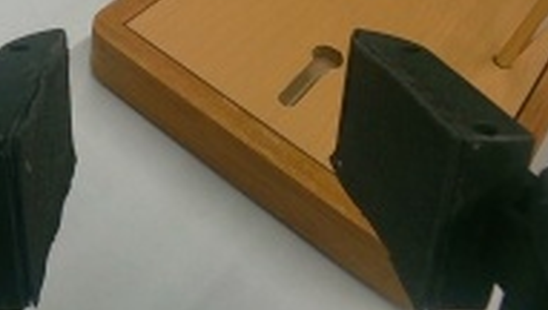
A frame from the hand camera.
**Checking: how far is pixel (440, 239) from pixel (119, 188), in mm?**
104 mm.

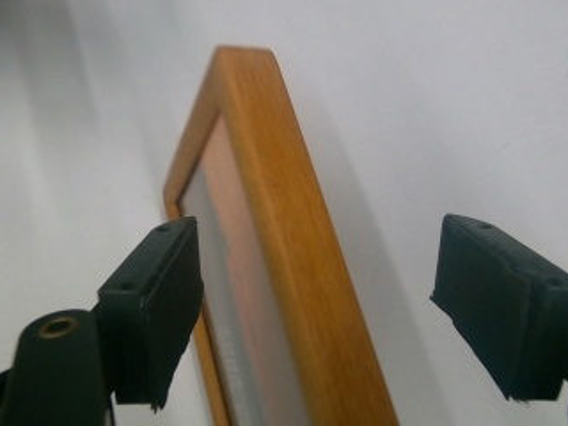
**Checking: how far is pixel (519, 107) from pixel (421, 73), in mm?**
67 mm.

